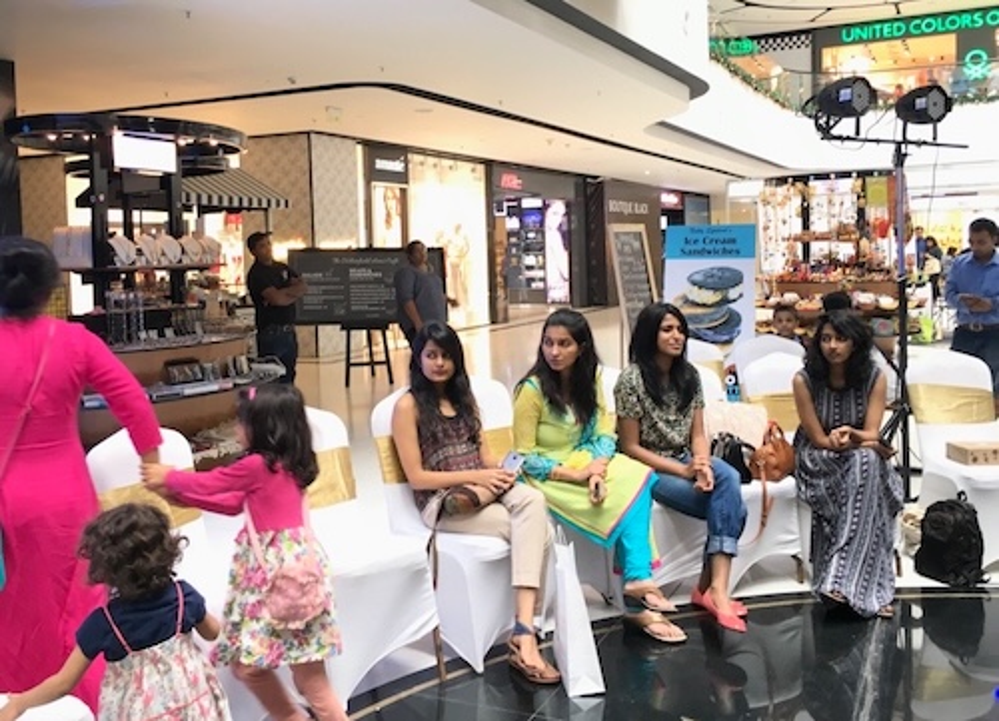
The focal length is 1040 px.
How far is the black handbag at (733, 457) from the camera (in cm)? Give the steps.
Edge pixels: (711, 440), (752, 479)
Physical size ≈ 22.4 cm
Size in the image = √((752 − 711)² + (479 − 440)²) = 57 px
Depth = focal length × physical size ÷ size in the image = 1040 × 22.4 ÷ 57 = 408.7 cm
